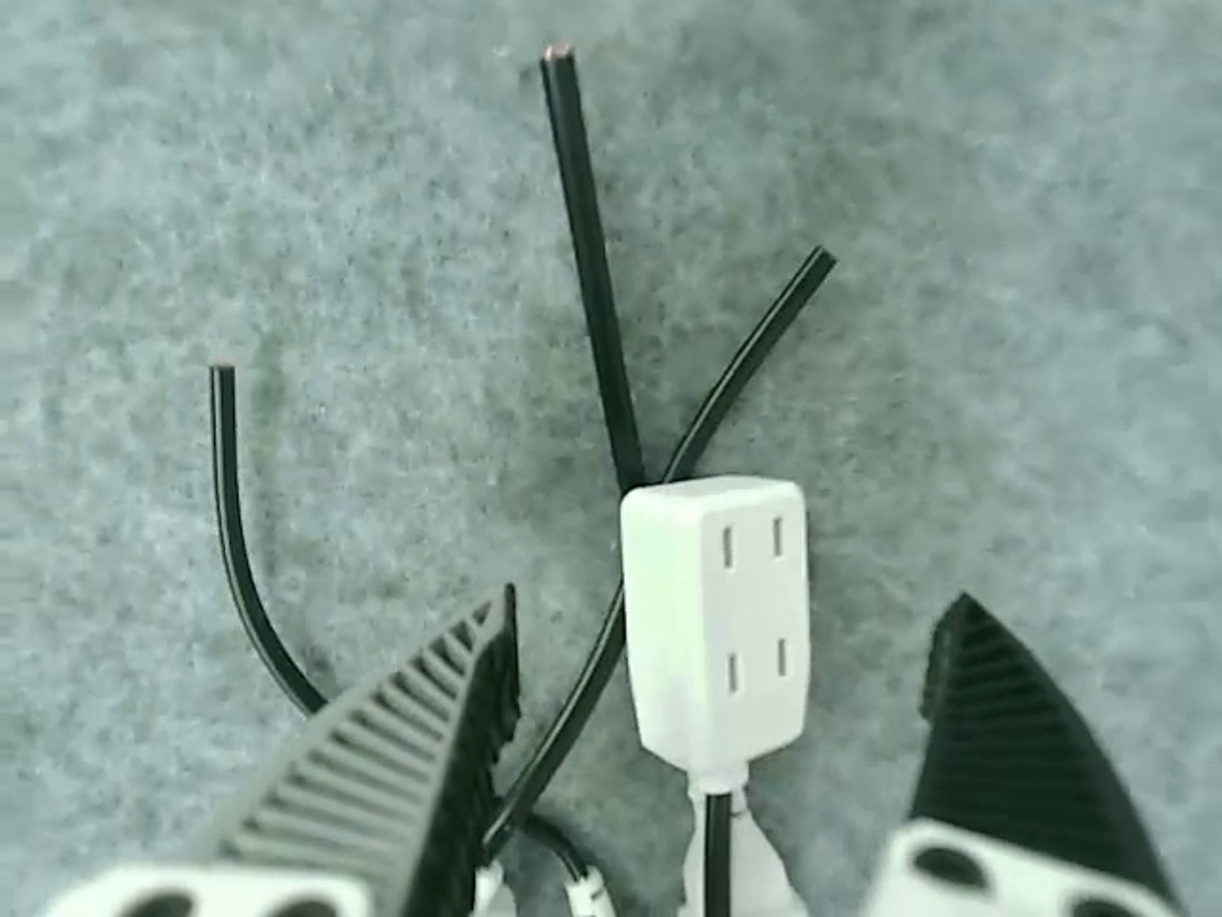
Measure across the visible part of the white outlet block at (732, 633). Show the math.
Actual size ≈ 2.9 cm
Edges: (626, 639), (808, 630)
Apparent size = √((808 − 626)² + (639 − 630)²) = 182 px
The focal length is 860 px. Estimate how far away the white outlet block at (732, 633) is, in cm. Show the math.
Distance = focal length × actual size ÷ apparent size = 860 × 2.9 ÷ 182 = 13.7 cm
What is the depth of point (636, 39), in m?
0.147
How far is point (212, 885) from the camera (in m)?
0.072
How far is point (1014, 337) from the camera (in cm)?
16.0
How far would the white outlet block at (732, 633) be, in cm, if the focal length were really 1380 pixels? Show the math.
Distance = focal length × actual size ÷ apparent size = 1380 × 2.9 ÷ 182 = 22.0 cm
